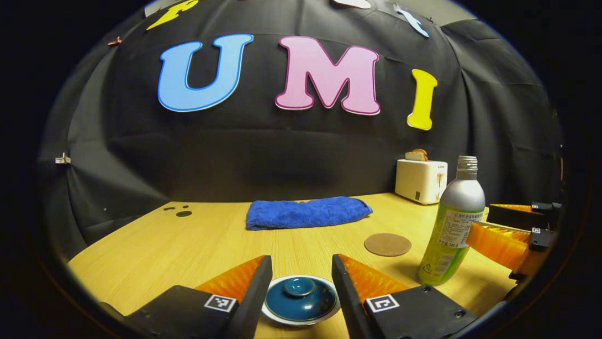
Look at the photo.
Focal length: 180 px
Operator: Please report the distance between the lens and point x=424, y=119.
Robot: The depth is 0.593 meters.
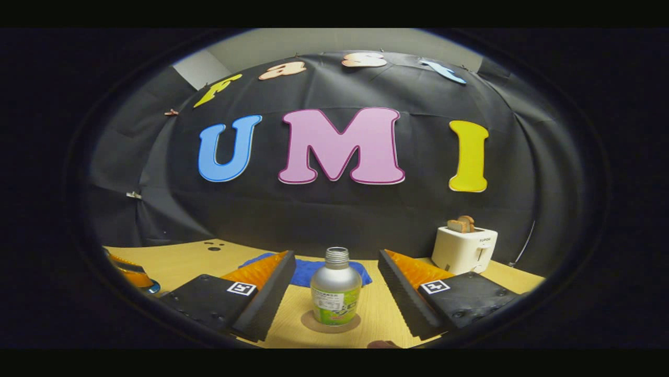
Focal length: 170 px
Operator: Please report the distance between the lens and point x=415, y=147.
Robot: The depth is 0.444 meters.
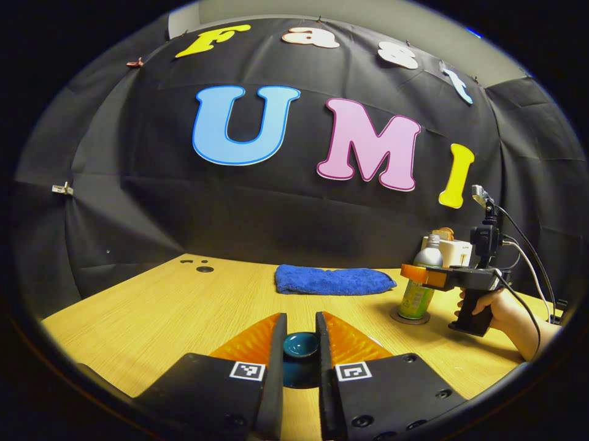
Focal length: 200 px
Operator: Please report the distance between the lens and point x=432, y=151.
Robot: The depth is 0.577 meters.
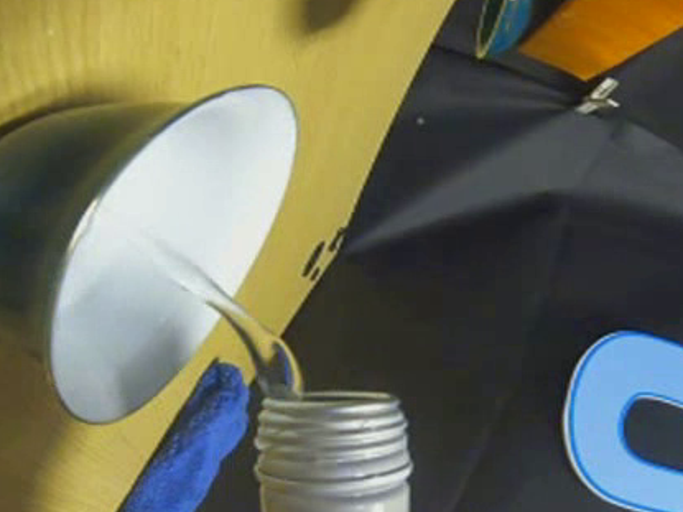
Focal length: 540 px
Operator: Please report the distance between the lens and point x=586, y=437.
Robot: The depth is 0.491 meters.
